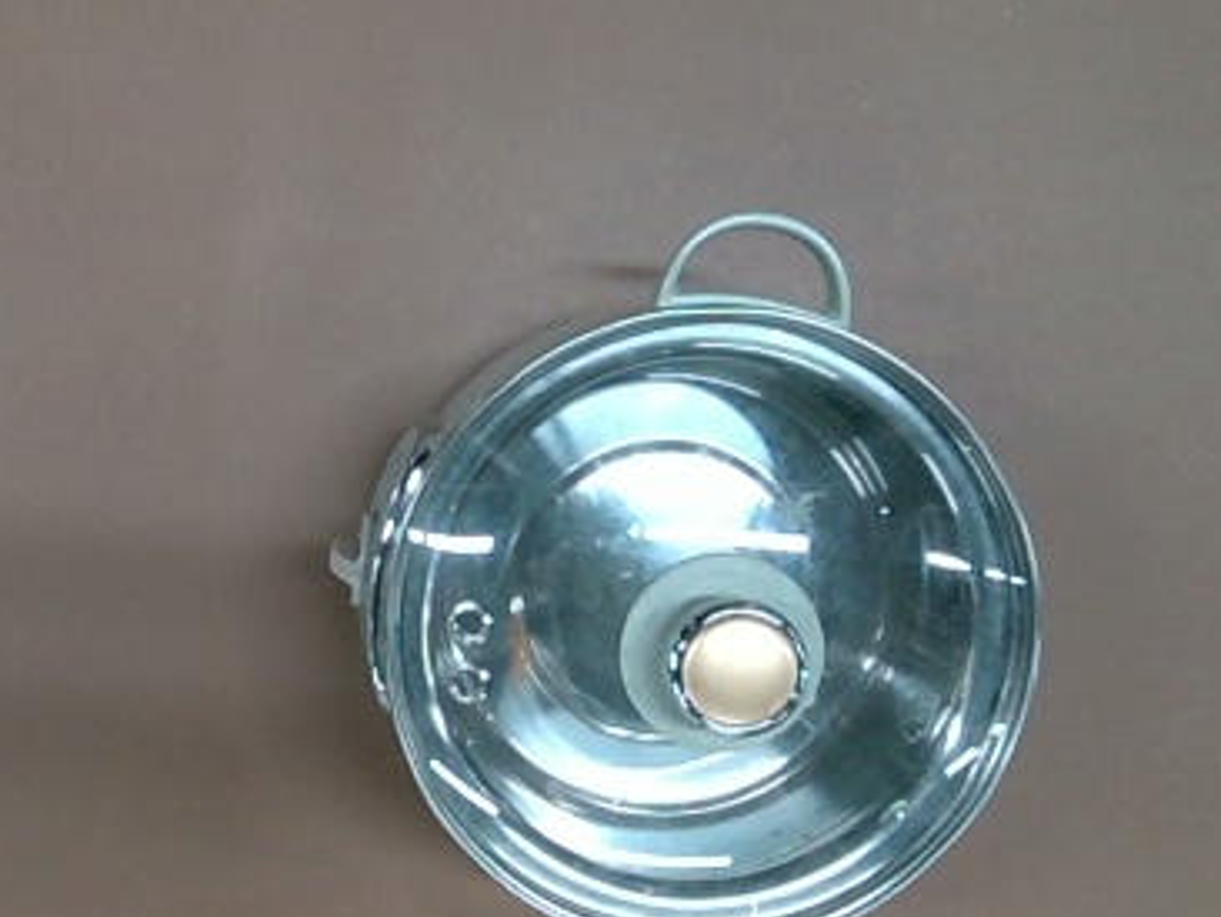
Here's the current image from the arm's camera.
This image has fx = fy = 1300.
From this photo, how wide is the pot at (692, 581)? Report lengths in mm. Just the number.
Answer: 240
